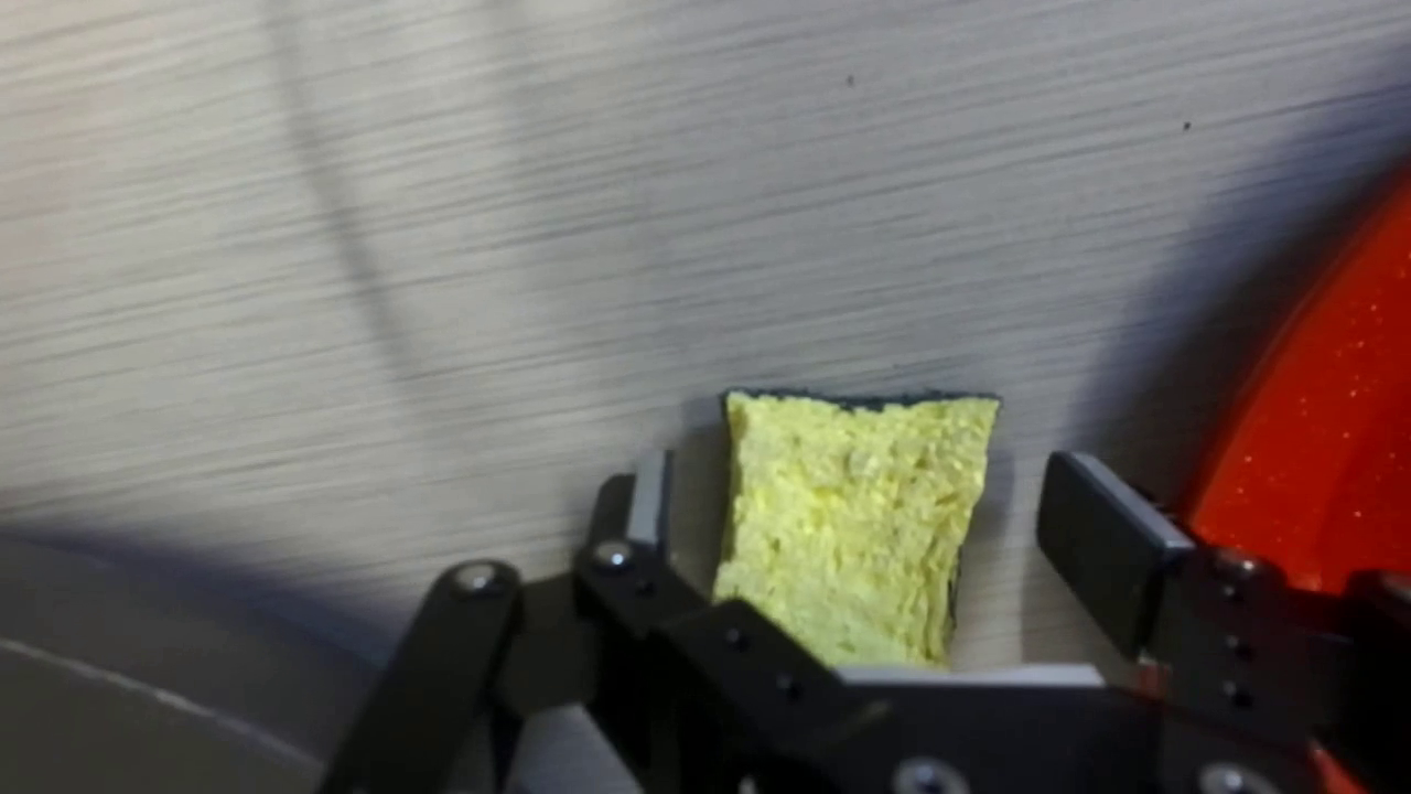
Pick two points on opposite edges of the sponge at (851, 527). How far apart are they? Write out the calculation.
Actual size ≈ 4.7 cm
Opposite edges: (725, 520), (967, 534)
Size in the image = √((967 − 725)² + (534 − 520)²) = 242 px
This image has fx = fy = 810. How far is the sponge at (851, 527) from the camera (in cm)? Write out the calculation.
Depth = focal length × actual size / size in the image = 810 × 4.7 / 242 = 15.7 cm
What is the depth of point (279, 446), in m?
0.174
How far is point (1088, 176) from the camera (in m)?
0.148
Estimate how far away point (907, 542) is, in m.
0.160
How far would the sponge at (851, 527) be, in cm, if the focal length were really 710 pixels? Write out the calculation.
Depth = focal length × actual size / size in the image = 710 × 4.7 / 242 = 13.8 cm
